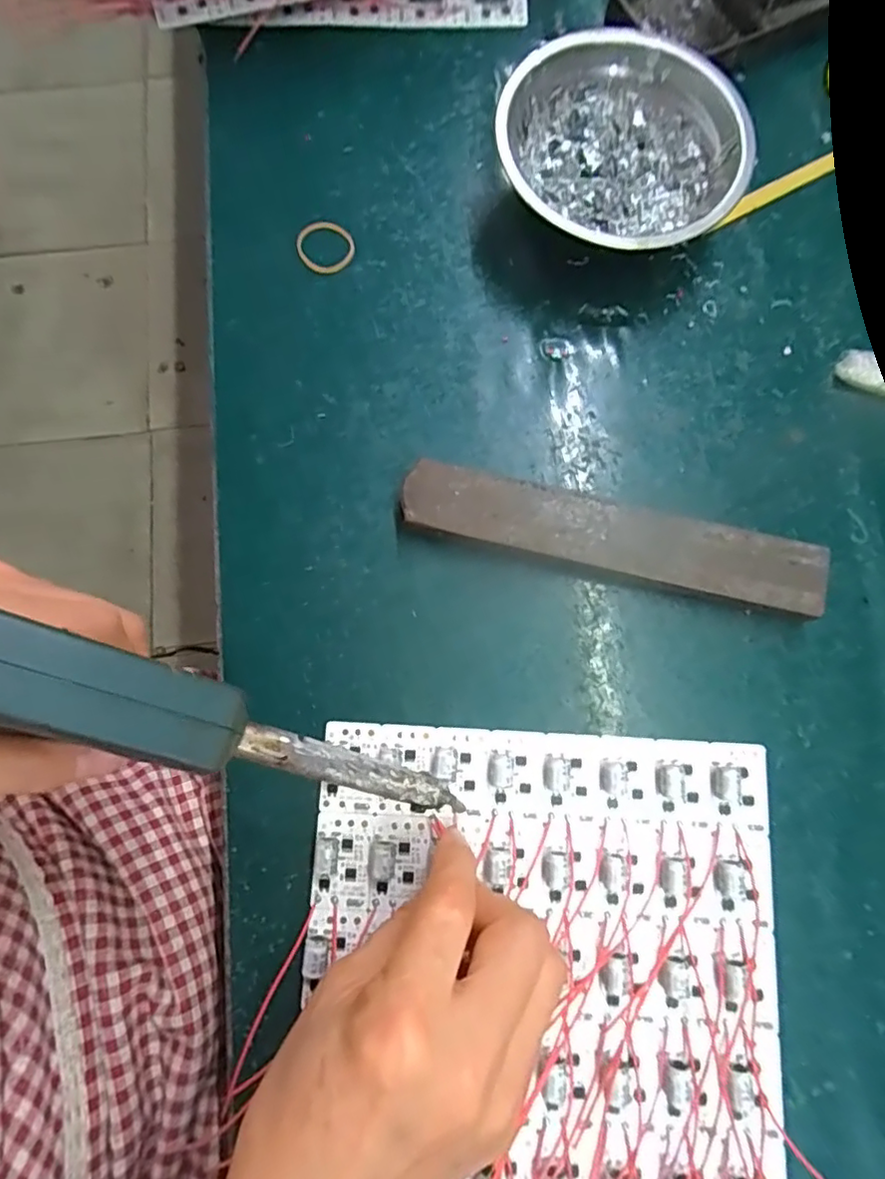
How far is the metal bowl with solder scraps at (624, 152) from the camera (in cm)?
31.0
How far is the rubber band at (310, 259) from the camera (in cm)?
32.0
